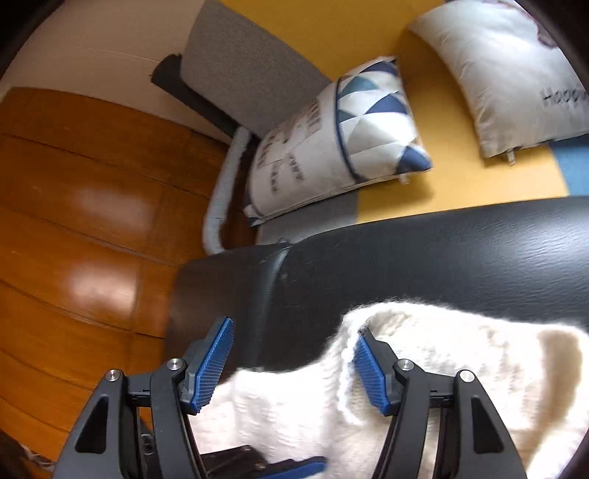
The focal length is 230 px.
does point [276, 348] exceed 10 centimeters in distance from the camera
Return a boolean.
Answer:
true
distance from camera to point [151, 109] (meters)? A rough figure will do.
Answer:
0.89 meters
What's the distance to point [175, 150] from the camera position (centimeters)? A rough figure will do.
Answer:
103 centimeters
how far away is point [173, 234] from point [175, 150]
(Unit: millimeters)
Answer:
475 millimeters
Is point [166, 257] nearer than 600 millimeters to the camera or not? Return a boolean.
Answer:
false
